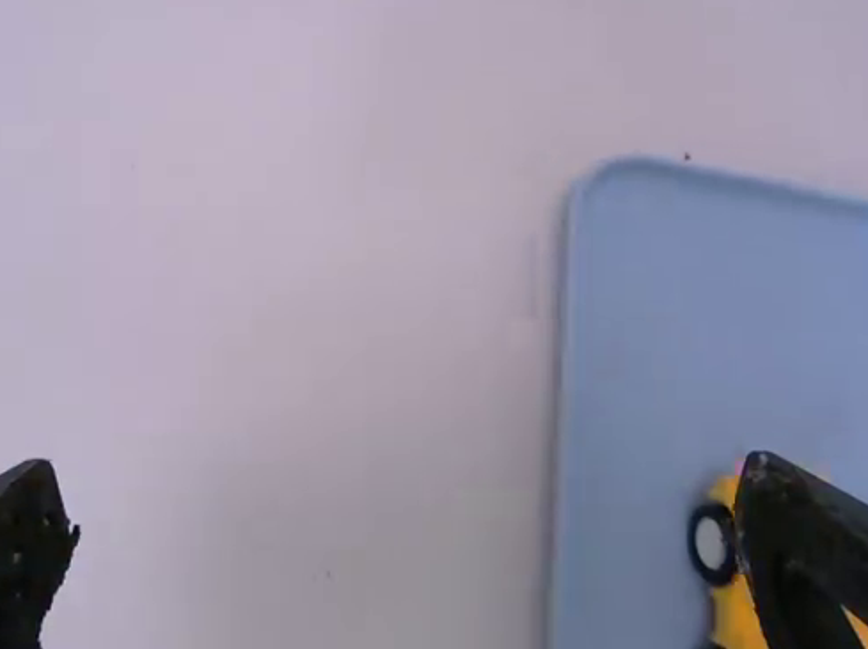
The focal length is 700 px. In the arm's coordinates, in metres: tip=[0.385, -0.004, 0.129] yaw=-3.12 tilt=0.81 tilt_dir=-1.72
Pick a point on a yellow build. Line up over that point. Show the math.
Yellow build: pixel (737, 617)
Where the gripper would land: (321, 493)
Gap right in the picture ≈ 0.144 m
Gap up in the picture ≈ -0.042 m
Picture right, in the arm's axes = (cos(yaw), sin(yaw)) = (cos(-3.12), sin(-3.12)) = (-1.000, -0.022)
Picture up, in the arm's axes = (-sin(yaw), cos(yaw)) = (0.022, -1.000)
Move = gap right · picture right + gap up · picture up = 0.144 · (-1.000, -0.022) + (-0.042) · (0.022, -1.000) = (-0.145, 0.039) m
Goal = tip + move = (0.385, -0.004) + (-0.145, 0.039) = (0.240, 0.035) m
Distance to move = √((-0.145)² + 0.039²) = 0.150 m
Lined up to begin with (within 0.02 m)? 0.150 ≥ 0.02, so no
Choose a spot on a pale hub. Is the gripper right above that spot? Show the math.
Pale hub: pixel (710, 543)
Where the gripper would land: (321, 493)
Gap right in the picture ≈ 0.145 m
Gap up in the picture ≈ -0.019 m
Picture right, in the arm's axes = (cos(yaw), sin(yaw)) = (cos(-3.12), sin(-3.12)) = (-1.000, -0.022)
Picture up, in the arm's axes = (-sin(yaw), cos(yaw)) = (0.022, -1.000)
Move = gap right · picture right + gap up · picture up = 0.145 · (-1.000, -0.022) + (-0.019) · (0.022, -1.000) = (-0.145, 0.016) m
Goal = tip + move = (0.385, -0.004) + (-0.145, 0.016) = (0.240, 0.012) m
Distance to move = √((-0.145)² + 0.016²) = 0.146 m
Lined up (within 0.02 m)? 0.146 ≥ 0.02, so no
